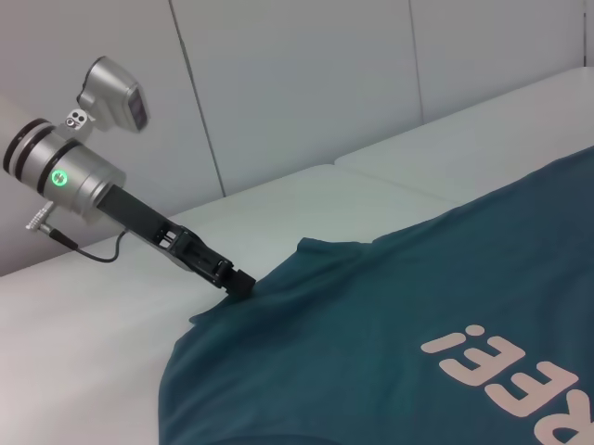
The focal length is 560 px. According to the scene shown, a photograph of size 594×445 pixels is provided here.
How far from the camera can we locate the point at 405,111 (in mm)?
1004

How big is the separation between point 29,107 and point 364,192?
46.3 cm

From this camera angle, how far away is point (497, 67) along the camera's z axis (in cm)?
105.8

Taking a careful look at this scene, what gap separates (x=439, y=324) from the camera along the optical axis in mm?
450

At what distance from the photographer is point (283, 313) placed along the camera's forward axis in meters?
0.510

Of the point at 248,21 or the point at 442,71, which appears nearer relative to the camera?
the point at 248,21

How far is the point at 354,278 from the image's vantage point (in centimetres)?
54.5

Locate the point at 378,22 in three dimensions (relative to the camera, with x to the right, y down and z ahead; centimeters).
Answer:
(12.5, -33.4, 93.4)

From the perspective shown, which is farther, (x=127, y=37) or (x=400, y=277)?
(x=127, y=37)

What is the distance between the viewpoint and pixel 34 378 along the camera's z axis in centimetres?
51.5

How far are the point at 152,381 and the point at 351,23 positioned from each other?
66.8 cm

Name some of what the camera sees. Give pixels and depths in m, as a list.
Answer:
- shirt [390, 306]: 0.487 m

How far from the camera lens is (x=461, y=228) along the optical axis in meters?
0.600

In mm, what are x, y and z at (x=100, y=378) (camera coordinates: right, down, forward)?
(-175, 134, 492)

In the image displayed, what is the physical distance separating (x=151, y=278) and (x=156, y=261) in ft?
0.158

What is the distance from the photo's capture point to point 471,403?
0.364 m

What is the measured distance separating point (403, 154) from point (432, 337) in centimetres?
49.3

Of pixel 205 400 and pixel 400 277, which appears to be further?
pixel 400 277
